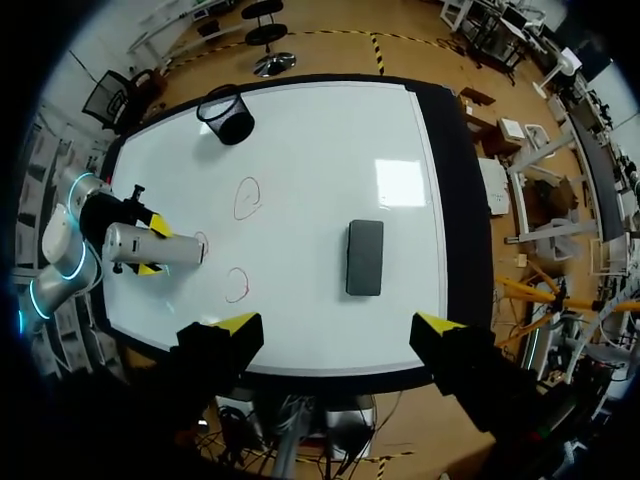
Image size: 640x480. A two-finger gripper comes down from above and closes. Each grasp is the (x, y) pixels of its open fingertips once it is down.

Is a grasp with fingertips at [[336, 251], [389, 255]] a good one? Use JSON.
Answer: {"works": true}

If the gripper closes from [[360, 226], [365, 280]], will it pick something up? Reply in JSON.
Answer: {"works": false, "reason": "too_narrow"}

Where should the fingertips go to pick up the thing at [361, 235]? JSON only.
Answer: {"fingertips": [[340, 257], [384, 259]]}

